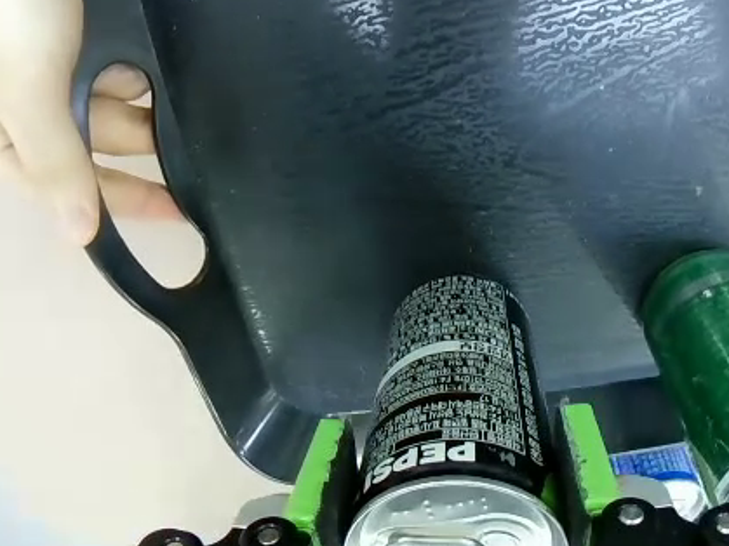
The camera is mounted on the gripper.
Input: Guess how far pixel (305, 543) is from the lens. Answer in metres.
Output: 0.106 m.
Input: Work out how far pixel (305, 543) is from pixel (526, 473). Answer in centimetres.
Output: 4.7 cm.
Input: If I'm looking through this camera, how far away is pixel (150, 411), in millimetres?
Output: 498 mm.
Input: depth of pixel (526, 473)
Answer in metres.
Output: 0.122 m.
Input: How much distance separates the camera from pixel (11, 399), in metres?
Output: 0.514 m.
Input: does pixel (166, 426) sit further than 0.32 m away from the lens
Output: Yep.
